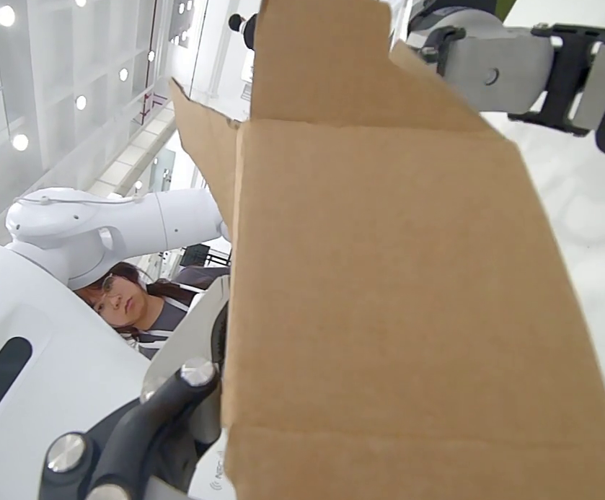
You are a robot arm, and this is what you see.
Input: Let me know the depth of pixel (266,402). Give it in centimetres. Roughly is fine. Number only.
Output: 6
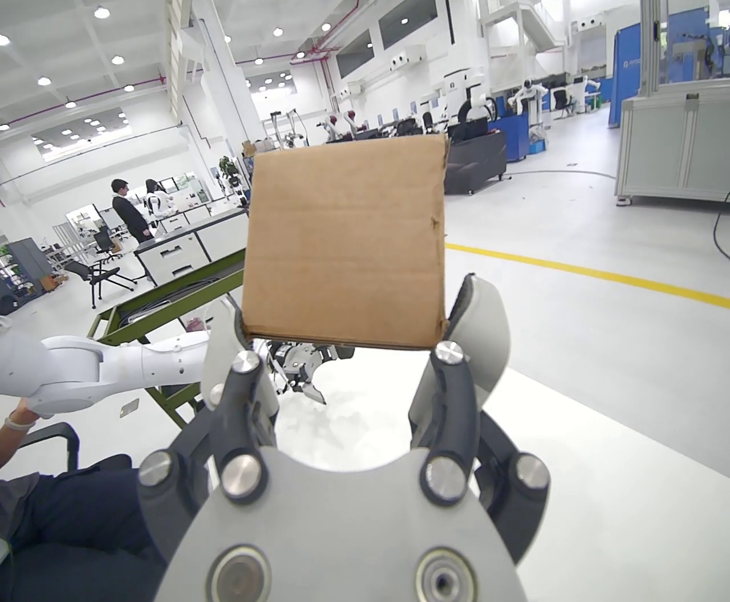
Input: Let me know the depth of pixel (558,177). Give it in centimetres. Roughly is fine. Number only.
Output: 299
